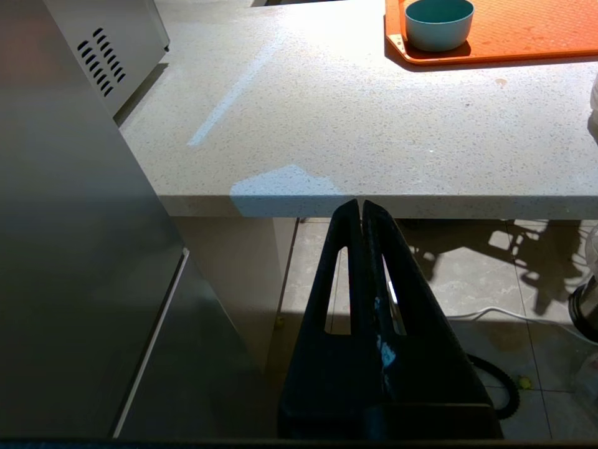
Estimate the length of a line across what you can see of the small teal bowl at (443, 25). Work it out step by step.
Physical size ≈ 9.9 cm
Opposite edges: (406, 25), (470, 25)
Apparent size = 470 - 406 = 64 px
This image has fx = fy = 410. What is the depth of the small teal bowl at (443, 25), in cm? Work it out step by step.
Distance = focal length × physical size / apparent size = 410 × 9.9 / 64 = 63.4 cm
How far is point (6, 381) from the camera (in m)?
0.245
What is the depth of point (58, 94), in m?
0.291
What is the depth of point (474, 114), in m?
0.542
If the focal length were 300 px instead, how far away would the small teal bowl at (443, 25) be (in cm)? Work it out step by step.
Distance = focal length × physical size / apparent size = 300 × 9.9 / 64 = 46.4 cm
